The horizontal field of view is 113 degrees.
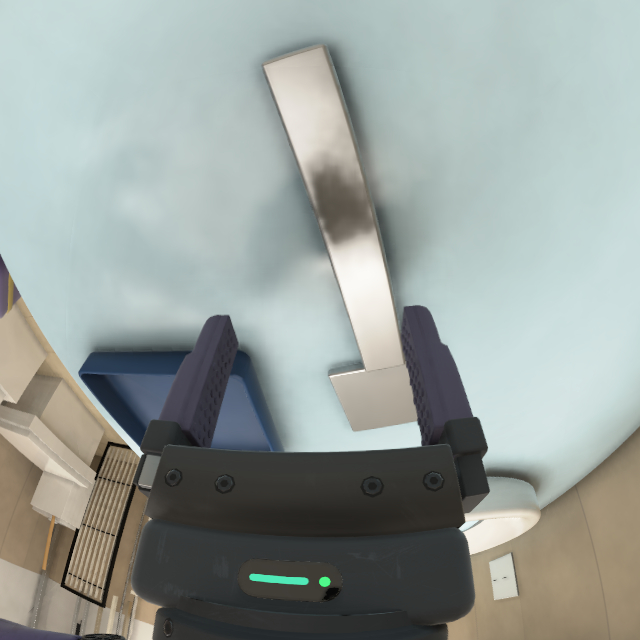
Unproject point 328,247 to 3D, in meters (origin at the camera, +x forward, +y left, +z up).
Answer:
(0.131, -0.004, 0.030)

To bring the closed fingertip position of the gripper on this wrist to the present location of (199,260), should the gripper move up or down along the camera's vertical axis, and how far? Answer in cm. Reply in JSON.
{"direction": "up", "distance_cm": 3.1}

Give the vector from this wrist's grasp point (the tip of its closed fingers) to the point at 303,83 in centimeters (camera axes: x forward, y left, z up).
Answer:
(-4.1, 0.4, 8.3)

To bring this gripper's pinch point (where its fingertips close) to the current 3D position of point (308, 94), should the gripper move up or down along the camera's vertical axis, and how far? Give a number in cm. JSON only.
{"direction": "up", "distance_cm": 8.0}

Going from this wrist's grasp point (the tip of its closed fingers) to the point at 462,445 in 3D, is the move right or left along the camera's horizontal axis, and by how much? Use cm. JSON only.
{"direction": "right", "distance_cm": 3.8}

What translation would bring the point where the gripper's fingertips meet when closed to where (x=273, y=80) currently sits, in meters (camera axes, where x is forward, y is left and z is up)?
(-0.042, 0.014, 0.084)

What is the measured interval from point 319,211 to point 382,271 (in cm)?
3.8

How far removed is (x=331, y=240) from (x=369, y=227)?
16mm

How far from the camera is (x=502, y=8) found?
6.7 cm

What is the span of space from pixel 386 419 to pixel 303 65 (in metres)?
0.212

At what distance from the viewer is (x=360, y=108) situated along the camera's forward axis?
10.3cm

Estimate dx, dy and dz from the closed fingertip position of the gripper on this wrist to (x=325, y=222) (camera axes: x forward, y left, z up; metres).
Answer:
(-0.006, -0.004, 0.041)

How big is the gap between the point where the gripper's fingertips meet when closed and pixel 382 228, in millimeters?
51

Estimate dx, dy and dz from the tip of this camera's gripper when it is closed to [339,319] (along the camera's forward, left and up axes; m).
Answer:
(0.039, -0.012, 0.003)

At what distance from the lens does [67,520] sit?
154.5 centimetres

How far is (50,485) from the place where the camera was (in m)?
1.669

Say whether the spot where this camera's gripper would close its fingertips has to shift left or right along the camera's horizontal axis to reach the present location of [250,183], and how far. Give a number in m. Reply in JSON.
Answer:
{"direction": "left", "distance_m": 0.027}

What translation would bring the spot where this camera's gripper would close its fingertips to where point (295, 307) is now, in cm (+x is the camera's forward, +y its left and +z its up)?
(3.4, 1.1, 0.9)

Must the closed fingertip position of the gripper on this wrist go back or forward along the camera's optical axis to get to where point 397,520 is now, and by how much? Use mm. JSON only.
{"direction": "back", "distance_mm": 77}

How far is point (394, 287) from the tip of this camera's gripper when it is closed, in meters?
0.049
